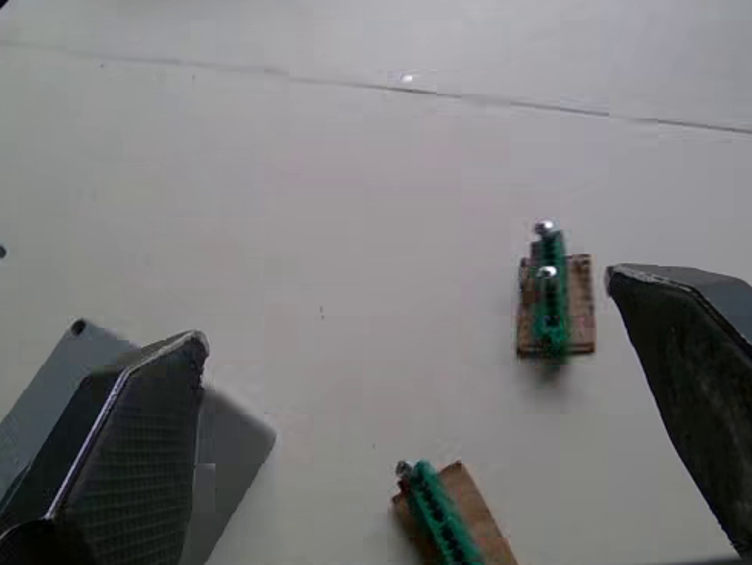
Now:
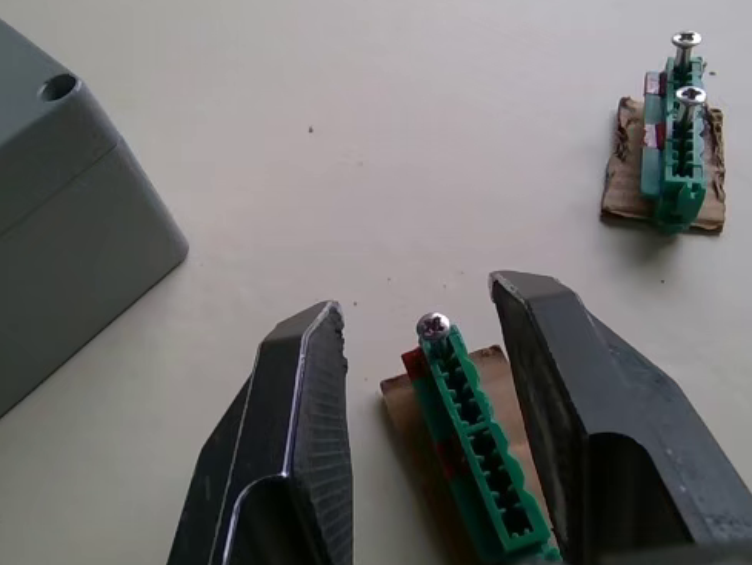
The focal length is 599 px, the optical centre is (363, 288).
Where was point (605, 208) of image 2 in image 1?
[518, 347]
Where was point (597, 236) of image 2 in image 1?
[514, 369]
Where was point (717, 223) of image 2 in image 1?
[590, 345]
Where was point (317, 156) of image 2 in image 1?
[331, 347]
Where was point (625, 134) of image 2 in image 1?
[524, 288]
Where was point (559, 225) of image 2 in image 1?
[489, 366]
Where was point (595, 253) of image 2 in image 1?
[514, 382]
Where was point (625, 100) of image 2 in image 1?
[522, 261]
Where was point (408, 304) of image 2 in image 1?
[403, 444]
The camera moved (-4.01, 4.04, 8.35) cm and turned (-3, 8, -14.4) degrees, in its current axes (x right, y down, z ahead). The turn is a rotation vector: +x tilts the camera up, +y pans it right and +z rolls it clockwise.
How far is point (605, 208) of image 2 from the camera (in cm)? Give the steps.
Same point in image 1: (518, 347)
Lens distortion: small
Without the rotation = (518, 347) rotated by (3, -8, 14.4) degrees = (417, 340)
Disparity in x = 417 - 605 = -188 px
Pixels from centre = 417 - 363 = 54 px
Depth = (focal length · move right - pixels from centre · move ahead) / disparity = (599 · (-4.01) - 54 · 8.35) / (-188) = (-2401.99 - 450.9) / (-188) = -2852.89 / (-188) = 15.2 cm
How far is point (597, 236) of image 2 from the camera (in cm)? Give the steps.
Same point in image 1: (514, 369)
Lens distortion: small
Without the rotation = (514, 369) rotated by (3, -8, 14.4) degrees = (408, 360)
Disparity in x = 408 - 597 = -189 px
Pixels from centre = 408 - 363 = 45 px
Depth = (focal length · move right - pixels from centre · move ahead) / disparity = (599 · (-4.01) - 45 · 8.35) / (-189) = (-2401.99 - 375.75) / (-189) = -2777.74 / (-189) = 14.7 cm
